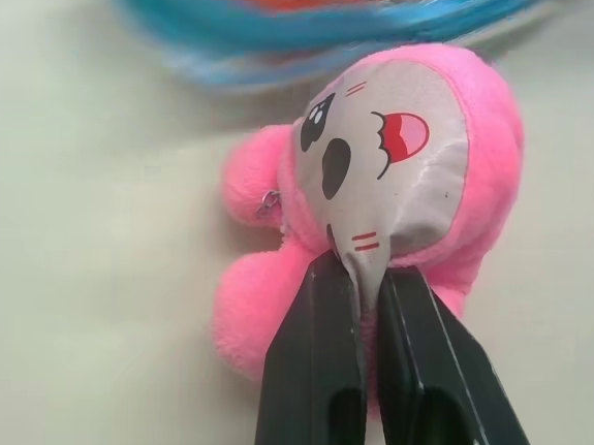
the grey face fabric near (377, 182) depth (from camera)	8 cm
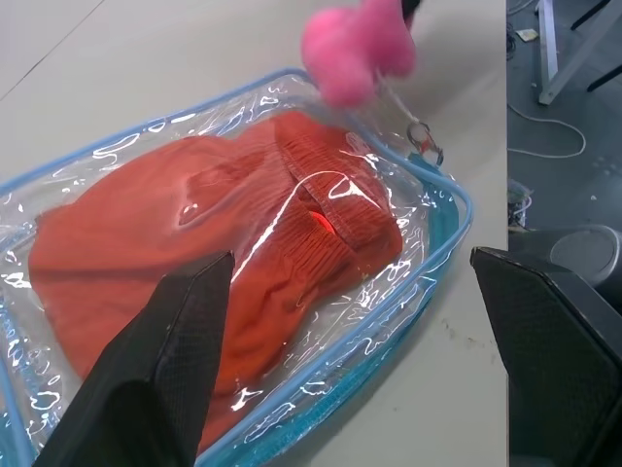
pixel (288, 161) depth (from camera)	21 cm
